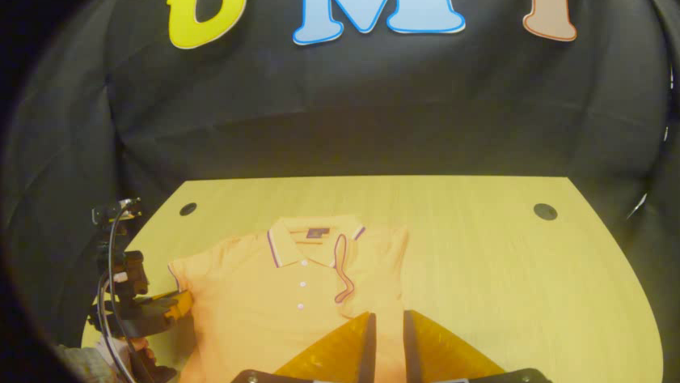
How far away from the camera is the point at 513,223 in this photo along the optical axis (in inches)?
16.08

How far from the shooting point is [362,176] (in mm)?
648

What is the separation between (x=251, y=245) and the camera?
0.458m

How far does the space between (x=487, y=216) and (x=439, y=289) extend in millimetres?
212

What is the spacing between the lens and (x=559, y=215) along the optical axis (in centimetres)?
39.0

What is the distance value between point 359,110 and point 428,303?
18.13 inches

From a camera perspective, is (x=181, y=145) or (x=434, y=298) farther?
(x=181, y=145)

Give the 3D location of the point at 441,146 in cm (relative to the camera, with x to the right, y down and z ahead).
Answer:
(22.9, -12.2, 55.7)

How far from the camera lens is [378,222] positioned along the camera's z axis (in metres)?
0.490

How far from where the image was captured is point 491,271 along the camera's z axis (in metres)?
0.334

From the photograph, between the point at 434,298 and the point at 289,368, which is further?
the point at 434,298

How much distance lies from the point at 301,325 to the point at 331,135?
466mm

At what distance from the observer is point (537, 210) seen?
1.384 feet

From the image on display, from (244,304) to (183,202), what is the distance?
491 millimetres

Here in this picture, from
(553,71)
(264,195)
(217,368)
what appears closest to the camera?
(217,368)

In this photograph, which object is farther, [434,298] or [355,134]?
[355,134]

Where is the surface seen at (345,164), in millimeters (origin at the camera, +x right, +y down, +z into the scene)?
(13, -75, 645)

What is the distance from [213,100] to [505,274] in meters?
0.815

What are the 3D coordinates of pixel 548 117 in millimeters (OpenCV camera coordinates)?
(464, -207, 429)

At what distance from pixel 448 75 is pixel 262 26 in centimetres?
46.3

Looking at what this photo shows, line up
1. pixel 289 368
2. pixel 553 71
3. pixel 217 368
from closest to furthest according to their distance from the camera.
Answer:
1. pixel 289 368
2. pixel 217 368
3. pixel 553 71

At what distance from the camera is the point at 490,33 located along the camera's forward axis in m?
0.375

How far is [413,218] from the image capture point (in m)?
0.482
